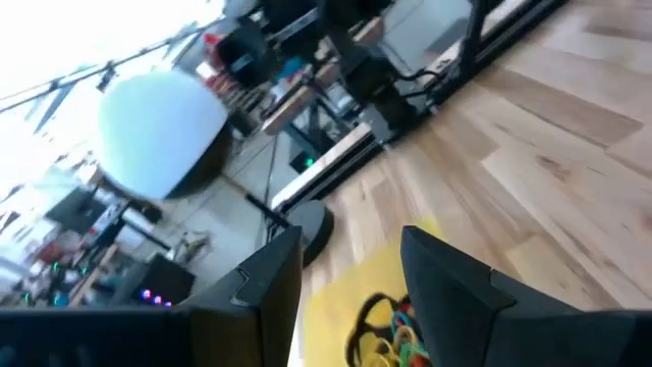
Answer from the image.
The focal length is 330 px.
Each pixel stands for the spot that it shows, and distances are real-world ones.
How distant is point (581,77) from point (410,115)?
26.4 centimetres
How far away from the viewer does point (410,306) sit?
34.0 centimetres
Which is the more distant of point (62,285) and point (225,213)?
point (225,213)
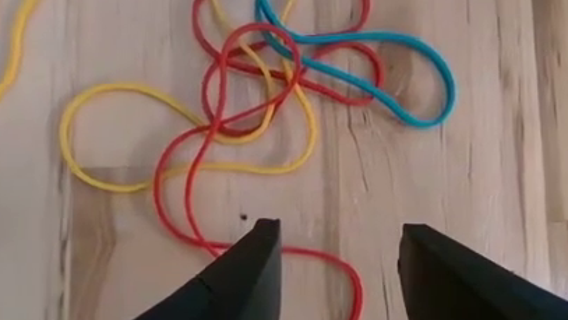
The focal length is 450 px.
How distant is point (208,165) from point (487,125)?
10.9 centimetres
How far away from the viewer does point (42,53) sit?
14.6 centimetres
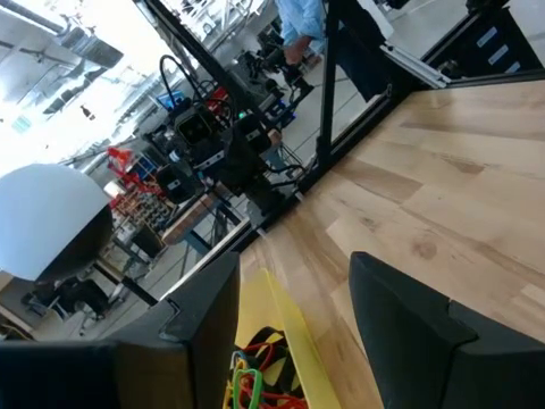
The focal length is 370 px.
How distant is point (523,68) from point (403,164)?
38.0 centimetres
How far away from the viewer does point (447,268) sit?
32.2 centimetres
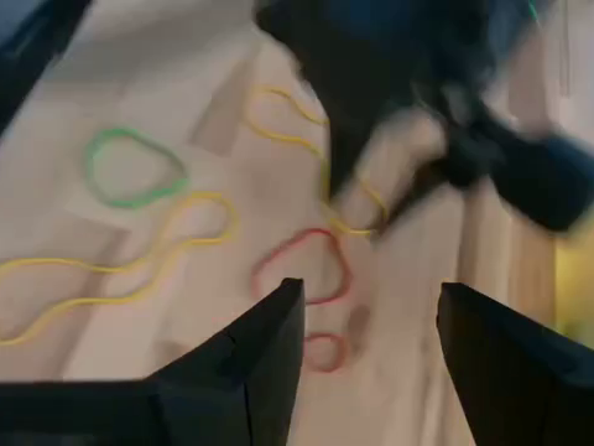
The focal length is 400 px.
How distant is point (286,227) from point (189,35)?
17.3 centimetres
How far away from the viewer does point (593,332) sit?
24.0 centimetres
